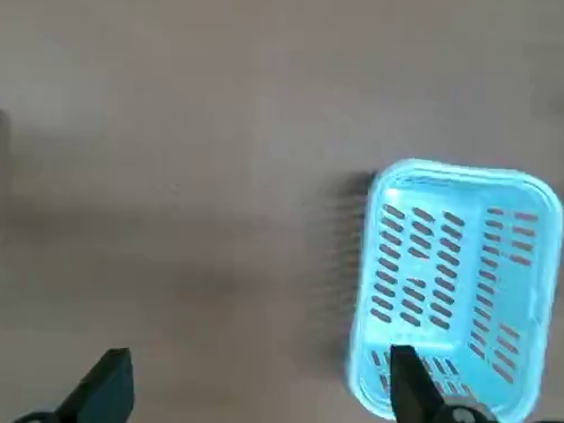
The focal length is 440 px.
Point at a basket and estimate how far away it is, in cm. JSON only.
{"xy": [451, 284], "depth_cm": 60.6}
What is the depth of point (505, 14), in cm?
59.5
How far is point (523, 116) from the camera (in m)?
0.599
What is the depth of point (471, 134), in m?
0.601
